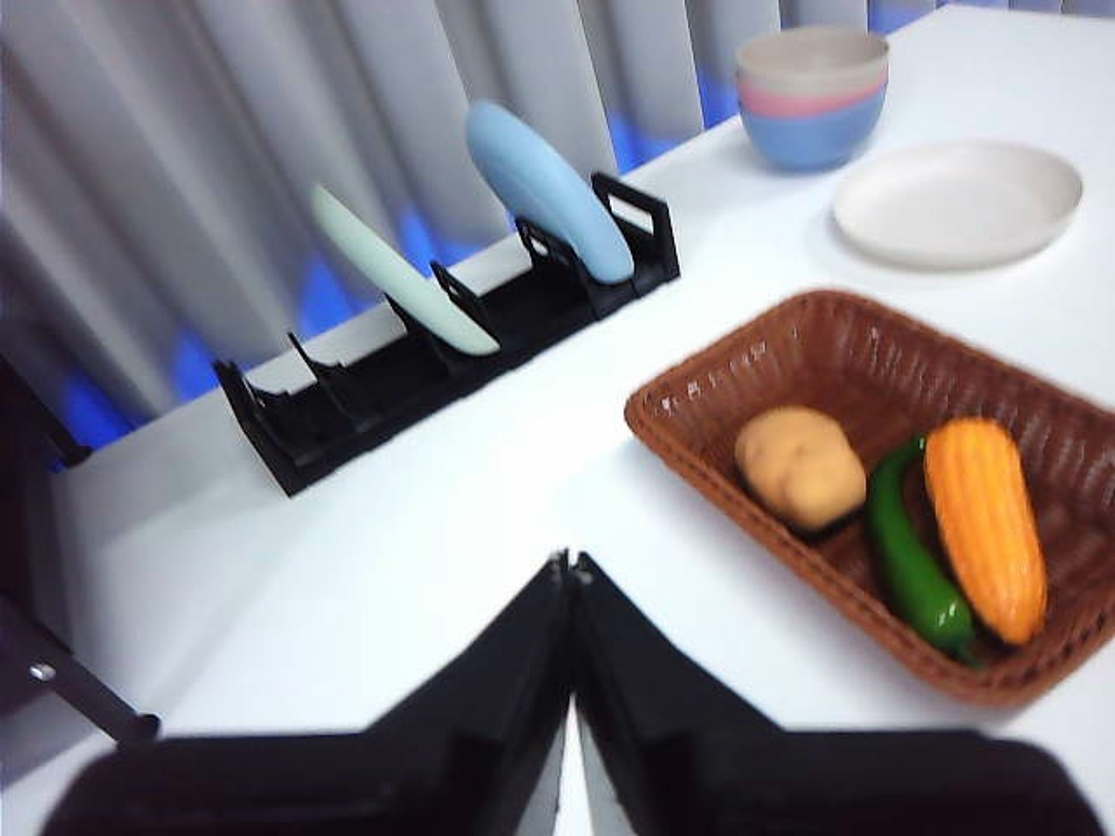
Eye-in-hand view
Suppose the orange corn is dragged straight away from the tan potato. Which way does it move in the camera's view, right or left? right
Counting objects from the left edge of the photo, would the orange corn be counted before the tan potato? no
